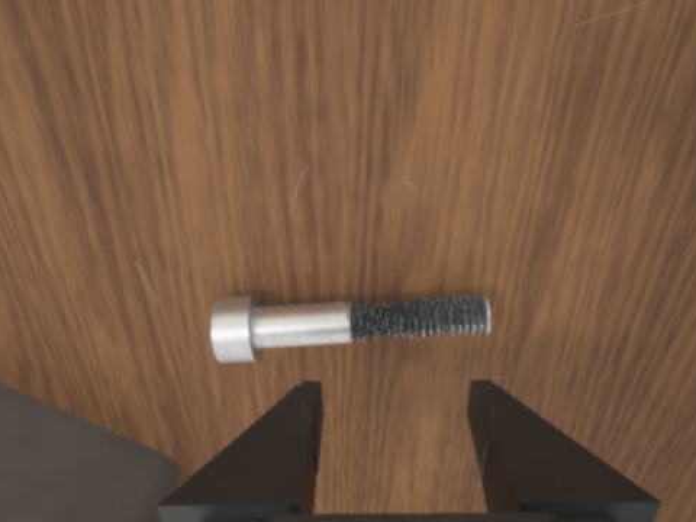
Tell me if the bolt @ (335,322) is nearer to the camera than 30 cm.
yes
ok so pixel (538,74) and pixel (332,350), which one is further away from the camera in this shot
pixel (332,350)
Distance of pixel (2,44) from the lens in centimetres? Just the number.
14.8
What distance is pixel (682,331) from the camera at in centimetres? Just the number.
20.1
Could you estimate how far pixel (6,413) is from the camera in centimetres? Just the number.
21.6
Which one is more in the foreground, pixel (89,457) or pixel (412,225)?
pixel (412,225)
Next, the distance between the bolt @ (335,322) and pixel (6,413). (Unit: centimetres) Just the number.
15.1
